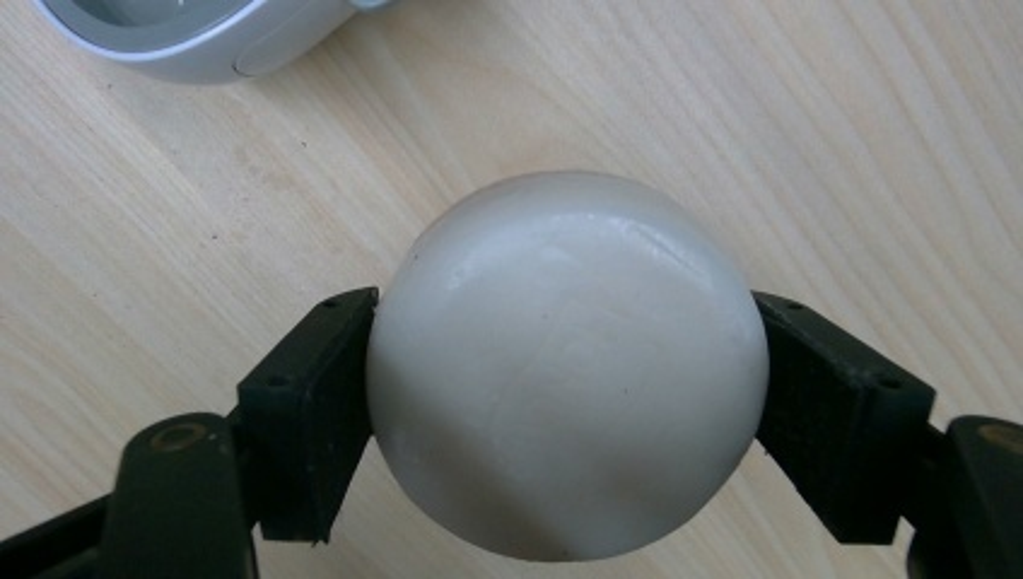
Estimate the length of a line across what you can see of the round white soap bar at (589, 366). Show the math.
Physical size ≈ 6.2 cm
Endpoints: (367, 366), (766, 366)
Apparent size = 766 - 367 = 399 px
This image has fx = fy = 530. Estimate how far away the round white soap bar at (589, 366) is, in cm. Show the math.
Depth = focal length * physical size / apparent size = 530 * 6.2 / 399 = 8.2 cm
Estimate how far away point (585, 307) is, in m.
0.07
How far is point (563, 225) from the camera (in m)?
0.07
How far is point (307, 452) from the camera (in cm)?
6.8
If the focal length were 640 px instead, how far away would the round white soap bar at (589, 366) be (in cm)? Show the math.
Depth = focal length * physical size / apparent size = 640 * 6.2 / 399 = 9.9 cm
